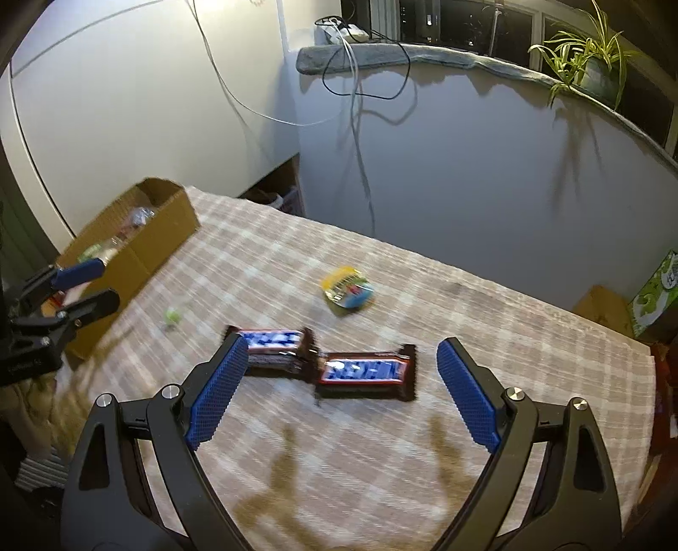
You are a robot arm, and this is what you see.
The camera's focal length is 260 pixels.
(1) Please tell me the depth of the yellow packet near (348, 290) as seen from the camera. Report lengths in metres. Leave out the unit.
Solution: 0.212
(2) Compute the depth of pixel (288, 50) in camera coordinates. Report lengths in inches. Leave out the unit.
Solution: 19.4
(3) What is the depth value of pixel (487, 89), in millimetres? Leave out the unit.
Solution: 367
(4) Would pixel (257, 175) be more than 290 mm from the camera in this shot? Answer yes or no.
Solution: yes
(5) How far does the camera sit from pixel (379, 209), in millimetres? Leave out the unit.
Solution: 735
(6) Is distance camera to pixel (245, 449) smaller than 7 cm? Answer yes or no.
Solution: no
